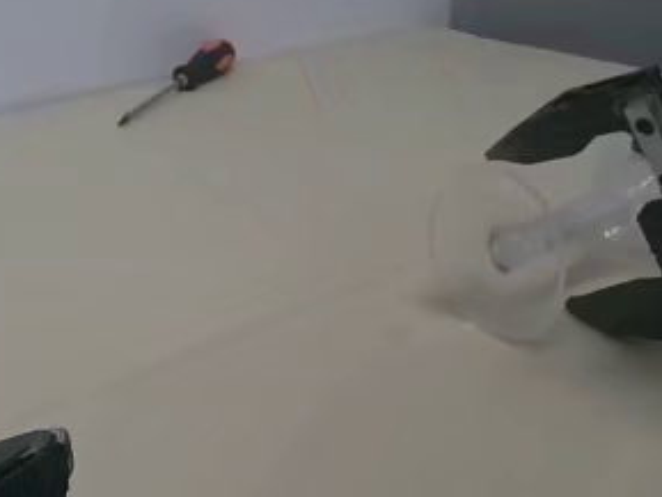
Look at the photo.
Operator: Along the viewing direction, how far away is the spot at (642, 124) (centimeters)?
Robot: 29.6 centimeters.
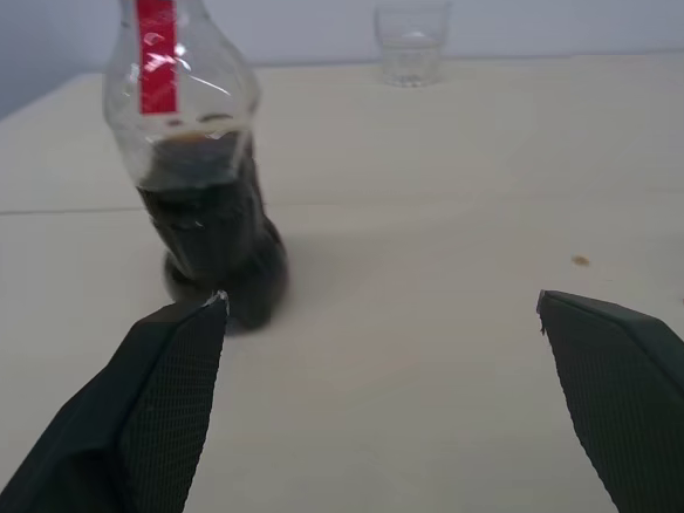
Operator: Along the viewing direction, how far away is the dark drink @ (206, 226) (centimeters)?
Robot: 19.3 centimeters.
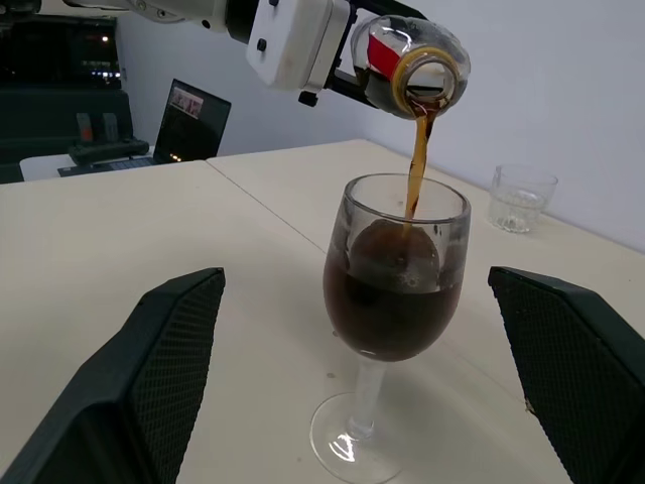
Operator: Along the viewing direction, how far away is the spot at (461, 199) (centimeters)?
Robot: 18.7 centimeters.
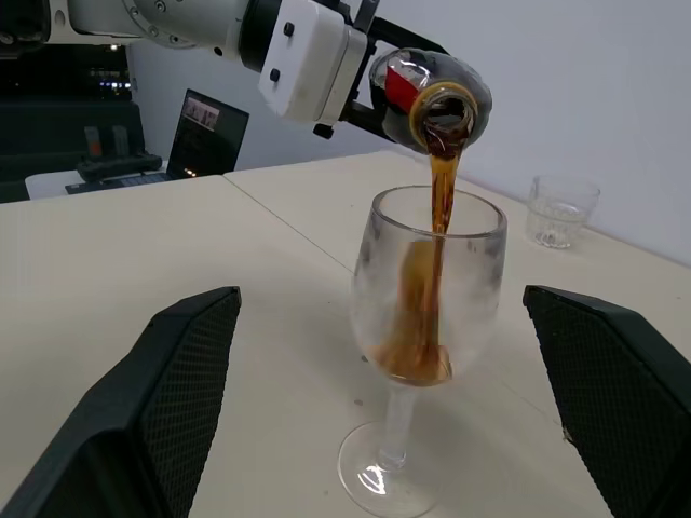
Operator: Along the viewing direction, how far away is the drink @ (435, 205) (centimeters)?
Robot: 19.7 centimeters.
